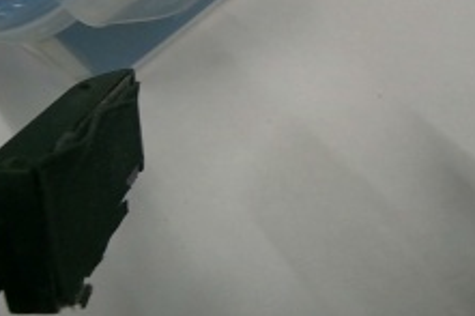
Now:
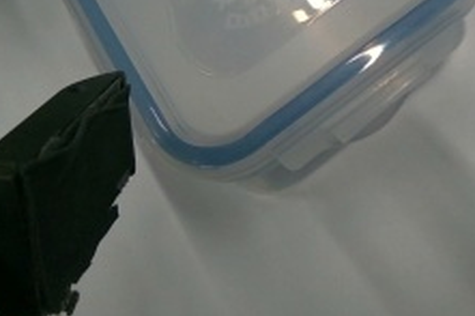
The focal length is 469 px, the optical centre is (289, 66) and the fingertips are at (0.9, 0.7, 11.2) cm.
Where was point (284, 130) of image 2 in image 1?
out of view
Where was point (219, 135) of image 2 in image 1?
out of view
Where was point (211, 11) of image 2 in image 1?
out of view
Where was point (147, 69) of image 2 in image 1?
out of view
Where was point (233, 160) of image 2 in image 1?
[12, 2]
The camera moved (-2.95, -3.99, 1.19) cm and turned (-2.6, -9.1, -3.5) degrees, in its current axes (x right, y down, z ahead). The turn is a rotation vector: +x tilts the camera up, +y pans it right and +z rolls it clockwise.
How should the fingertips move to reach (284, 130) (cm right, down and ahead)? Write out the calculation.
Match in image 1: out of view, so can't triangulate
Estimated depth ≈ 9.9 cm
Right of the camera = (x - centre x) * depth / focal length = (284 - 289) * 9.9 / 469 = -0.1 cm
Down from the camera = (y - centre y) * depth / focal length = (130 - 66) * 9.9 / 469 = 1.4 cm
Offset = (right, down, depth) - fingertips = (-0.1, 1.4, 9.9) - (0.9, 0.7, 11.2) = (-1.0, 0.7, -1.3) cm
Is that point where the fingertips would close? yes
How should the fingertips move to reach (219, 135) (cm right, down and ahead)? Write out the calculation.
Match in image 1: out of view, so can't triangulate
Estimated depth ≈ 9.9 cm
Right of the camera = (x - centre x) * depth / focal length = (219 - 289) * 9.9 / 469 = -1.5 cm
Down from the camera = (y - centre y) * depth / focal length = (135 - 66) * 9.9 / 469 = 1.5 cm
Offset = (right, down, depth) - fingertips = (-1.5, 1.5, 9.9) - (0.9, 0.7, 11.2) = (-2.4, 0.8, -1.3) cm
Is that point where the fingertips would close? maybe
